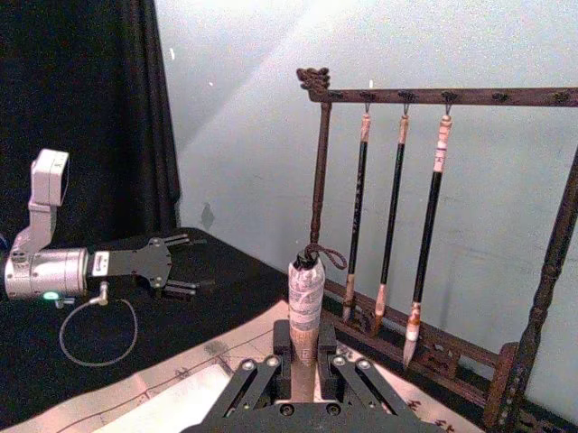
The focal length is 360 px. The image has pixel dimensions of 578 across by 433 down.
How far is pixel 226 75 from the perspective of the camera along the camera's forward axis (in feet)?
2.49

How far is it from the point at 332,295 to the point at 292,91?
14.41 inches

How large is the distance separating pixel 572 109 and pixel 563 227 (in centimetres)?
14.9

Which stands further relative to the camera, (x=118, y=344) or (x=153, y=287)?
(x=118, y=344)

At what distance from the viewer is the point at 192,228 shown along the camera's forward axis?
39.10 inches

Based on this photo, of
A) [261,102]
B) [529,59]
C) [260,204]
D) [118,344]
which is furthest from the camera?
[260,204]

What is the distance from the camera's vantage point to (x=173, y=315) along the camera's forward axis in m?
0.58

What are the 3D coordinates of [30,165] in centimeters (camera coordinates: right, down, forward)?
(-61.7, -12.4, 84.6)

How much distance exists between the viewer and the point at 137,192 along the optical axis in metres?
1.01

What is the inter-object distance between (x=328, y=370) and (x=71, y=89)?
3.227ft

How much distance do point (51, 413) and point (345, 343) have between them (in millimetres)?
366

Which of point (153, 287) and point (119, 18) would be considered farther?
point (119, 18)

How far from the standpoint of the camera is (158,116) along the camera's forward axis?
965 mm

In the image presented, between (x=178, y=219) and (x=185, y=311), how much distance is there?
0.54 meters

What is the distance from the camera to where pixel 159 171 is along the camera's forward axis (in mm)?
995

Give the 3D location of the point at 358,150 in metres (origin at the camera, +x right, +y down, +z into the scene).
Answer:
(0.109, -0.103, 0.546)

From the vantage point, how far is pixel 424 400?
411mm

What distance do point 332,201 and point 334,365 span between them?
1.575 feet

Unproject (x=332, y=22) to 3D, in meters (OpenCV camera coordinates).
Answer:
(0.069, -0.294, 0.532)

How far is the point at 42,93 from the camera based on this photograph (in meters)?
0.83

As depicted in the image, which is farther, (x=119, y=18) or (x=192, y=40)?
(x=119, y=18)

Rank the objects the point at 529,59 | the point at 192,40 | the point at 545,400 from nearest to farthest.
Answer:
the point at 529,59 → the point at 545,400 → the point at 192,40

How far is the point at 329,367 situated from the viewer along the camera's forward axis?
0.453 feet
